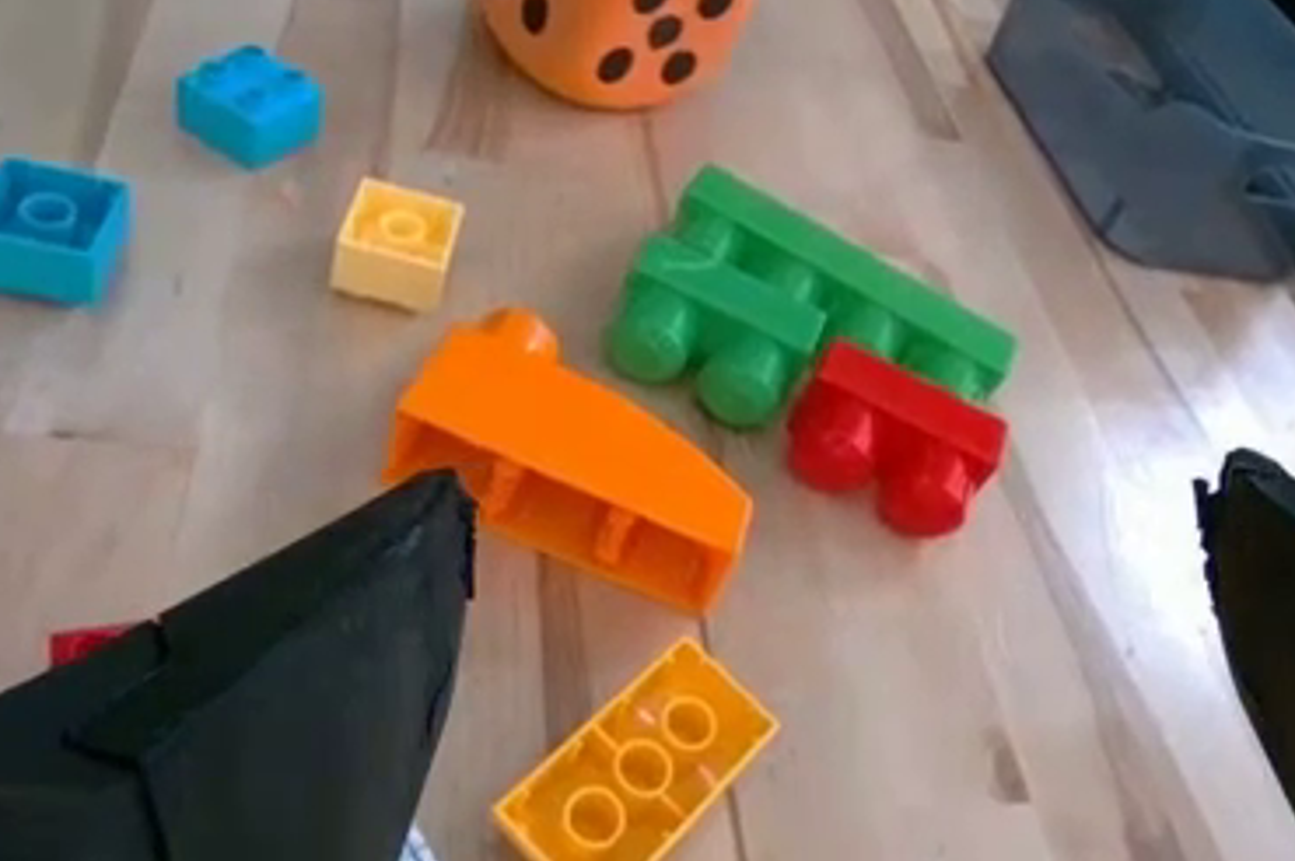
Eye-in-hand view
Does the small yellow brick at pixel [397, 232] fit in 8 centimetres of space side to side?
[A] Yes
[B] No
A

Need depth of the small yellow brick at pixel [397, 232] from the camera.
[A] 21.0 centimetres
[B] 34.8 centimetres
B

